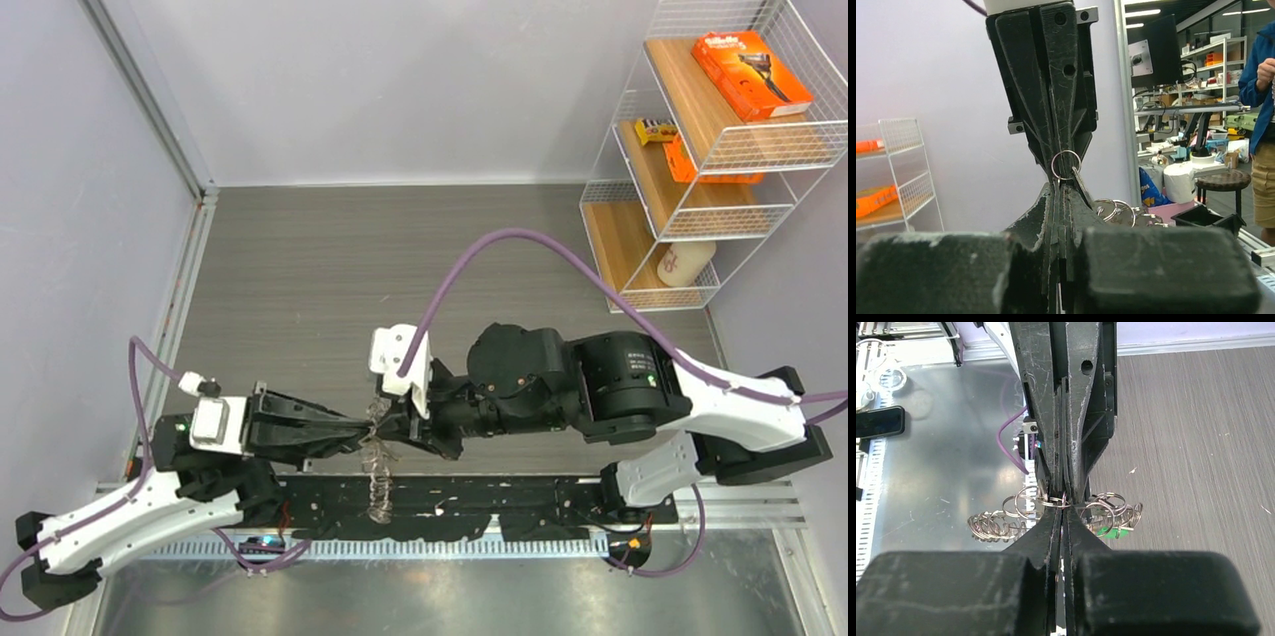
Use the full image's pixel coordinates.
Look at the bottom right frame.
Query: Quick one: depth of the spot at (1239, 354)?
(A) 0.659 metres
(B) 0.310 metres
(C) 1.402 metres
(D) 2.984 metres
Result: (A)
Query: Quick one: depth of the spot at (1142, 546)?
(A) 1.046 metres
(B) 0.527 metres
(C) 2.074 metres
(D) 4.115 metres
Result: (B)
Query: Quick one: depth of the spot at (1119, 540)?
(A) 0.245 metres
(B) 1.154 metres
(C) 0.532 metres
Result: (C)
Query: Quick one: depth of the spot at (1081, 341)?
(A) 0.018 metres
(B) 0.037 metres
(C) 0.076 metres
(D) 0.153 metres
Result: (D)
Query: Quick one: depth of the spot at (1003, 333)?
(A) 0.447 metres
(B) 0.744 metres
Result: (A)
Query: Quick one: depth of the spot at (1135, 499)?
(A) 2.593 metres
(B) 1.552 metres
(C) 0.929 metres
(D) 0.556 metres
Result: (D)
